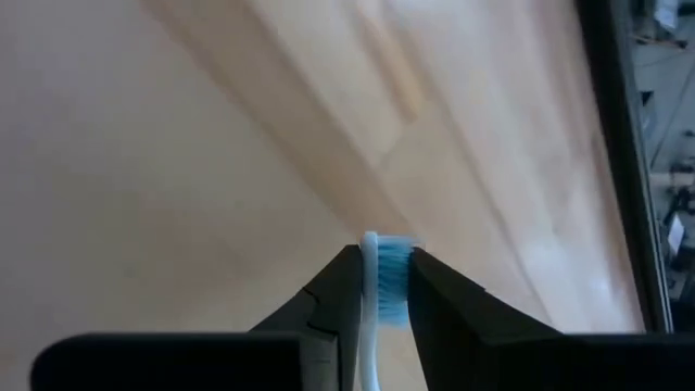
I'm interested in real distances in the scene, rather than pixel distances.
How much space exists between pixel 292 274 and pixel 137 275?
4.4 centimetres

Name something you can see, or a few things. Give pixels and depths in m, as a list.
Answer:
- toothbrush (373, 285): 0.100 m

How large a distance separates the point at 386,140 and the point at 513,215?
105 mm

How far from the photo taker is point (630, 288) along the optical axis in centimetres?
35.6

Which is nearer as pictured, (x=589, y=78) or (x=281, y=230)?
(x=281, y=230)

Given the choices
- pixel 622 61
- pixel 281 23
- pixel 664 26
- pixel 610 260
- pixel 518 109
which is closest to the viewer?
pixel 281 23

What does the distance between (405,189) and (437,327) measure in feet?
0.24

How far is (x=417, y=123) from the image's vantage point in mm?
141

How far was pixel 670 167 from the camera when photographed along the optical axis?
10.772ft

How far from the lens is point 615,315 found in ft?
1.10

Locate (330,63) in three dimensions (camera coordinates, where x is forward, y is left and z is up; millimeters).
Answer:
(114, 6, 44)

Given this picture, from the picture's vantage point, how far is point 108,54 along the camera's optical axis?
0.08 meters

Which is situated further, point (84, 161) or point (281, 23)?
point (281, 23)

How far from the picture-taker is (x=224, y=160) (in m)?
0.10

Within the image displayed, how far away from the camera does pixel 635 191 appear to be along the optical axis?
0.29 metres

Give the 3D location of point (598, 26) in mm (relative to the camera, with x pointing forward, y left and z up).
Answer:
(218, -156, 108)

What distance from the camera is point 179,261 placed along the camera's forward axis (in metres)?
0.09

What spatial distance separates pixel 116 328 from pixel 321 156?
7.3 centimetres
